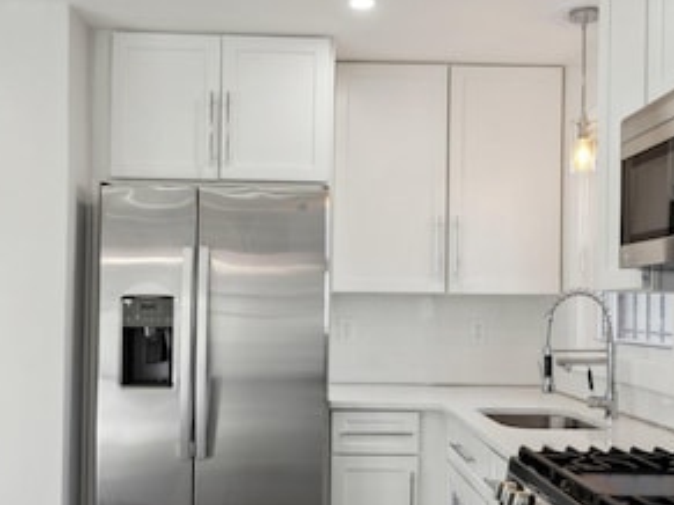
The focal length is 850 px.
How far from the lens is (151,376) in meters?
3.33

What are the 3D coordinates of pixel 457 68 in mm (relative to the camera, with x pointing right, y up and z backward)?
(556, 848, -4004)

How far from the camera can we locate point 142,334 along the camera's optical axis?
3330 mm

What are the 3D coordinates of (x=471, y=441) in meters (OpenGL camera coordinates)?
(0.49, -0.69, -3.05)

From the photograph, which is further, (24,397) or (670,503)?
(24,397)

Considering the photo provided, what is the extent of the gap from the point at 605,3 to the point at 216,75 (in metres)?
1.66

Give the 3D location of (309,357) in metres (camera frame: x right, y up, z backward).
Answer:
(-0.11, -0.42, -3.37)

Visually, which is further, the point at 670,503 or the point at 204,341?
the point at 204,341

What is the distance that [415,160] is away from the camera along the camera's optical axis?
13.0 ft

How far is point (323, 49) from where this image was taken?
369 centimetres

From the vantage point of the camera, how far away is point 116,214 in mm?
3329

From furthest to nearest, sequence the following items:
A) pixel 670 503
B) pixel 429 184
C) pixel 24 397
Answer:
1. pixel 429 184
2. pixel 24 397
3. pixel 670 503

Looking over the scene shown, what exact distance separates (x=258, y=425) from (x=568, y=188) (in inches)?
70.9

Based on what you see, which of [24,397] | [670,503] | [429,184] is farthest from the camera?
[429,184]

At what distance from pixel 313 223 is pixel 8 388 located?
1.35 metres

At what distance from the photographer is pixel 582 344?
3.85m

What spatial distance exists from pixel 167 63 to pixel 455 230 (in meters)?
1.48

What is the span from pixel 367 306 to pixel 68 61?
1785 millimetres

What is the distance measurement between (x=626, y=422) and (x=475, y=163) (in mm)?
1486

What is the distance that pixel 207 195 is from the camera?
11.0 ft

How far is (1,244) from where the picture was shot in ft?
10.6

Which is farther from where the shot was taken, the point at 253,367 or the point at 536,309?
the point at 536,309

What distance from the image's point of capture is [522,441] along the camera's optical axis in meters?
2.53
